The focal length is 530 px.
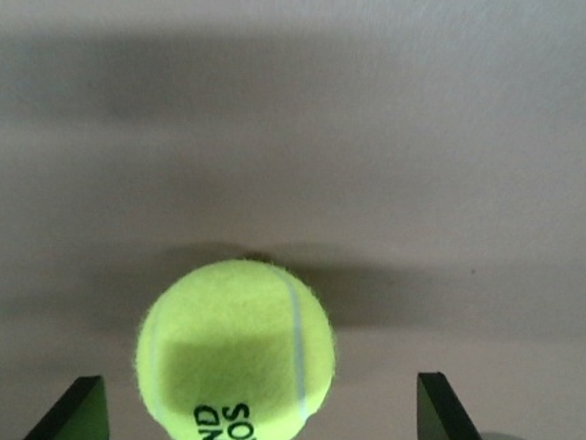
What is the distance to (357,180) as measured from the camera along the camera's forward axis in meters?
0.193

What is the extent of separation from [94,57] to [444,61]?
0.120 m

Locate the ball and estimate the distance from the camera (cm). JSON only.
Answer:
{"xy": [236, 354], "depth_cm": 15.7}

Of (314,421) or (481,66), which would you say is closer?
(481,66)

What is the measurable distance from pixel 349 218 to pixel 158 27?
0.312 ft

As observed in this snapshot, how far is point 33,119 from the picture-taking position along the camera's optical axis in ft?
0.613

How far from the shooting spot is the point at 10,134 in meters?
0.189

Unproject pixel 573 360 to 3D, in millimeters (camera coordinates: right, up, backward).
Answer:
(116, -58, -219)

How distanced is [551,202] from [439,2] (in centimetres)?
8.4

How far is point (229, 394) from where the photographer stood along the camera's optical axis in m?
0.156

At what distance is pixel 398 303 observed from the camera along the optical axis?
211mm

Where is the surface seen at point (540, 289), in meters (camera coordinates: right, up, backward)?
(0.097, -0.027, -0.207)

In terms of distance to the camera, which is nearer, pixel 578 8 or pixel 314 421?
pixel 578 8

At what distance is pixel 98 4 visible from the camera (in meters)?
0.172

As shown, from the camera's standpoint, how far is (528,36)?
0.567 feet

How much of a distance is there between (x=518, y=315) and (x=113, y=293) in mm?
162

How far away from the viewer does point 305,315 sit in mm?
171
